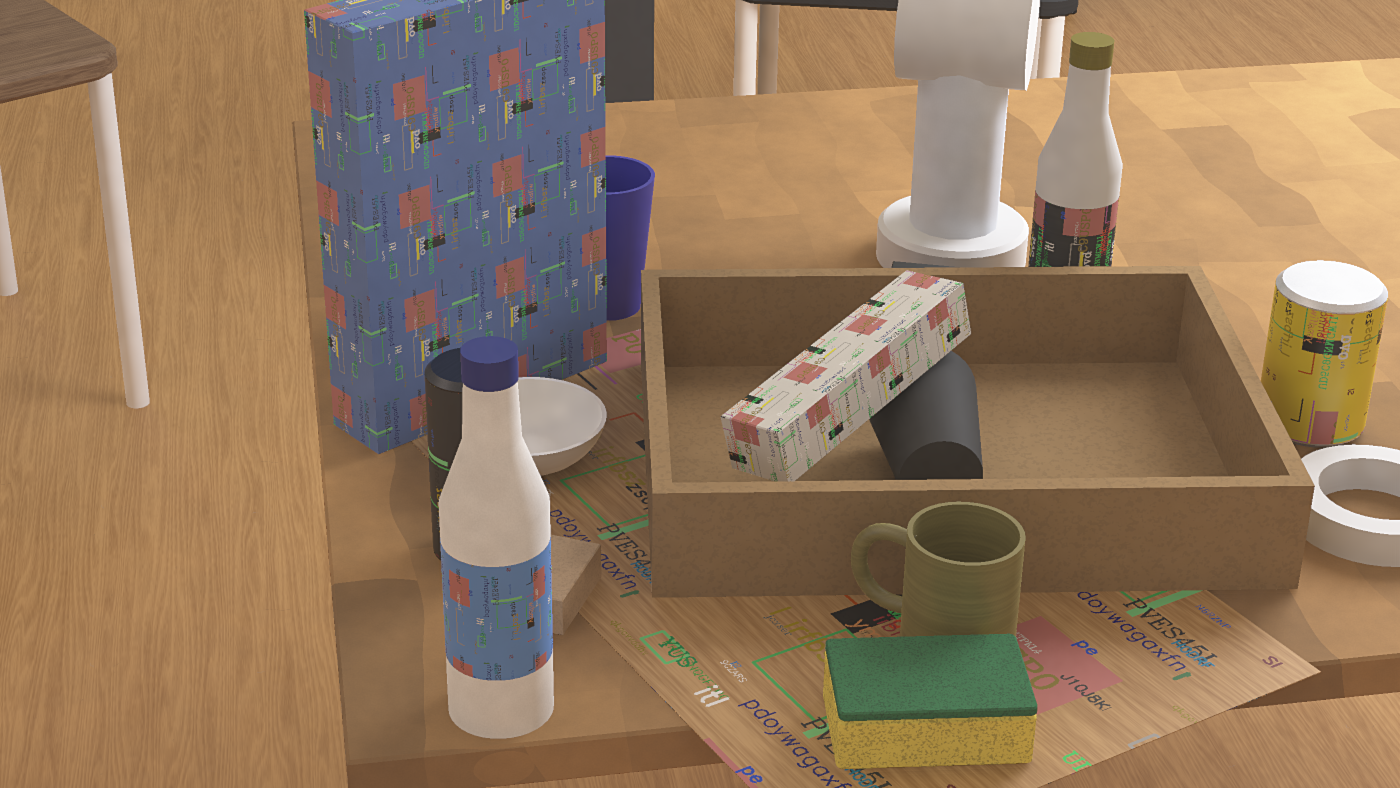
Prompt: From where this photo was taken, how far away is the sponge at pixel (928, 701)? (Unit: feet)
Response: 4.2 ft.

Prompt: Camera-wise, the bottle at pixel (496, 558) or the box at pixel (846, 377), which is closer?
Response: The bottle.

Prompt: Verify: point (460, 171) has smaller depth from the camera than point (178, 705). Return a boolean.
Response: True

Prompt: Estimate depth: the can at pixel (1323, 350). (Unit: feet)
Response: 5.1 ft.

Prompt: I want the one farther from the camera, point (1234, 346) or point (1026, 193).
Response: Point (1026, 193).

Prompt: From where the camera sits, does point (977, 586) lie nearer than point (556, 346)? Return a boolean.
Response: True

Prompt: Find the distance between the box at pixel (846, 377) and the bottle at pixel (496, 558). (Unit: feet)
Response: 1.0 ft.

